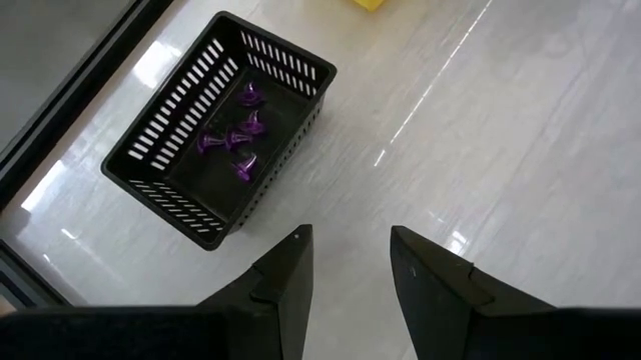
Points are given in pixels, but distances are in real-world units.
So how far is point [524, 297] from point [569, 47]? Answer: about 29.8 cm
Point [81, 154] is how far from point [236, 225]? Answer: about 19.0 cm
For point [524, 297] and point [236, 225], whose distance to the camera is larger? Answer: point [236, 225]
